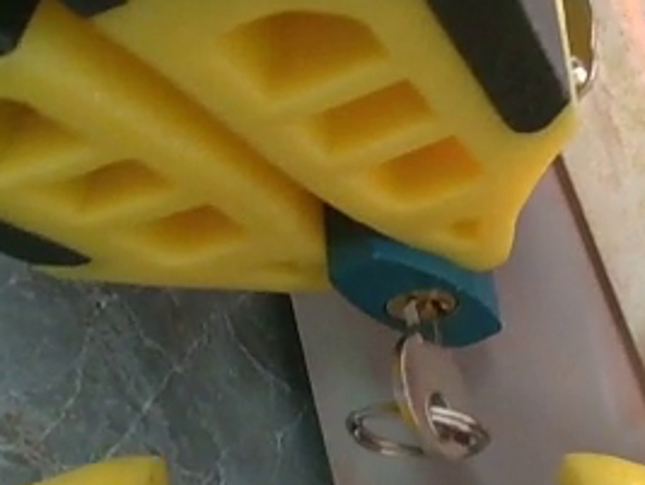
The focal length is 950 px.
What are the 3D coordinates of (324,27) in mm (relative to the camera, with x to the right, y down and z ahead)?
(0, -14, 62)

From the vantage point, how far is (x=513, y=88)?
6.7 centimetres

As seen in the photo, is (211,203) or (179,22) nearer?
(179,22)

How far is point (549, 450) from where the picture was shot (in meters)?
0.120

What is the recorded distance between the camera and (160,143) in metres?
0.070

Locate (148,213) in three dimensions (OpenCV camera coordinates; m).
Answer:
(-0.015, -0.003, 0.081)

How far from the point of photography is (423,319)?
99mm

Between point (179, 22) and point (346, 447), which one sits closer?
point (179, 22)

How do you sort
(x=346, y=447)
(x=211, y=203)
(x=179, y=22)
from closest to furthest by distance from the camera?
(x=179, y=22), (x=211, y=203), (x=346, y=447)

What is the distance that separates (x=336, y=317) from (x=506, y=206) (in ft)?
0.266

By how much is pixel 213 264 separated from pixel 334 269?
1.2 cm

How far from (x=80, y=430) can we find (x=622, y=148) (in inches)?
3.75

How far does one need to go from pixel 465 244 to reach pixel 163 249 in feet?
0.094

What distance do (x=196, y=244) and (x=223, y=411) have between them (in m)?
0.083

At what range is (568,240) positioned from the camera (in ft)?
0.362

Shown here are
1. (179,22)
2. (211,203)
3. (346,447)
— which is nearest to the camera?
(179,22)

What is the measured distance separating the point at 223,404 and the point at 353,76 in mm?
114

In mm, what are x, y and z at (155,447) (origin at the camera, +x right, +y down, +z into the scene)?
(-27, 33, 159)

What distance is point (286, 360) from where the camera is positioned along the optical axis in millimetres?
178

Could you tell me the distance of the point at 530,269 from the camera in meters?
0.115

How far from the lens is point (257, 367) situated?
0.174 meters

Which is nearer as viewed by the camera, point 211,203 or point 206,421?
point 211,203

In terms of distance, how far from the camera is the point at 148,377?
0.535ft
